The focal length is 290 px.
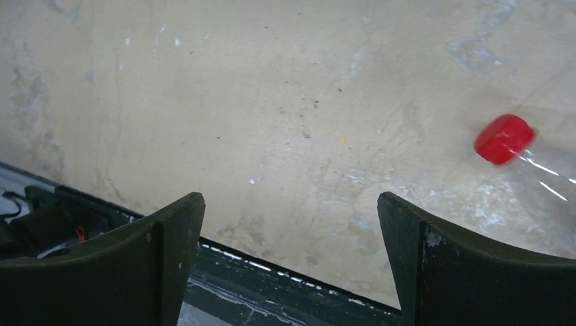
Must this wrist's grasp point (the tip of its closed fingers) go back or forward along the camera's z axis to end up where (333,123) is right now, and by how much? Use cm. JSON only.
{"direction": "forward", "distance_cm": 11.5}

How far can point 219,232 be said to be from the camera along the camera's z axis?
0.36 m

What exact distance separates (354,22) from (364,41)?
1.7 centimetres

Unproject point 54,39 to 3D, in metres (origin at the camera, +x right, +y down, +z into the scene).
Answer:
(-0.305, -0.164, 0.370)

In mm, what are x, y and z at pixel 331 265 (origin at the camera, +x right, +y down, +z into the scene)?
(40, 105, 313)

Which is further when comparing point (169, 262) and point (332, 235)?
point (332, 235)

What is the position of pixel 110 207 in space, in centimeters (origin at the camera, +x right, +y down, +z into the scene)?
(-27.1, 6.0, 43.0)

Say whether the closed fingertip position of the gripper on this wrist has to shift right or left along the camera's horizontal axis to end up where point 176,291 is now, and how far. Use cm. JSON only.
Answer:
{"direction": "left", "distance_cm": 4.5}

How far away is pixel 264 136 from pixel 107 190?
0.28 meters

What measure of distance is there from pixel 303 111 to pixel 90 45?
0.933 feet

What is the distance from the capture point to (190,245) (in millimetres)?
130

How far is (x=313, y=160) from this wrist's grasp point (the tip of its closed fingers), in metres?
0.14

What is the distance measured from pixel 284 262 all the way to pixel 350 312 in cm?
8.9

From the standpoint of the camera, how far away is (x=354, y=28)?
23.4 centimetres

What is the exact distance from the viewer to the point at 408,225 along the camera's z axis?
0.366 feet

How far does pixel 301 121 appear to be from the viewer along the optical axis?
276mm

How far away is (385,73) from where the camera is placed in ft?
0.77

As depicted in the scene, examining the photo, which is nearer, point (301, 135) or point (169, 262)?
point (169, 262)

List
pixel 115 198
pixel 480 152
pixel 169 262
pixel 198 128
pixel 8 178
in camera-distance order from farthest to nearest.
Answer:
pixel 8 178
pixel 115 198
pixel 198 128
pixel 480 152
pixel 169 262

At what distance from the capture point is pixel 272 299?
1.172 feet

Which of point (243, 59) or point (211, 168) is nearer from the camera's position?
point (243, 59)

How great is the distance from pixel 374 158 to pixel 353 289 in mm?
148

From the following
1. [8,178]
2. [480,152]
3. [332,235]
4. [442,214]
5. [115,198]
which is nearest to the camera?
[480,152]

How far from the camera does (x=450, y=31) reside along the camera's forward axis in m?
0.21

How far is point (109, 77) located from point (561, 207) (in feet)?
1.53

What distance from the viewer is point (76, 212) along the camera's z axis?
1.483 feet

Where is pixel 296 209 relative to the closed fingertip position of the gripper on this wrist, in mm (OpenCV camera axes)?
(5, 29, 159)
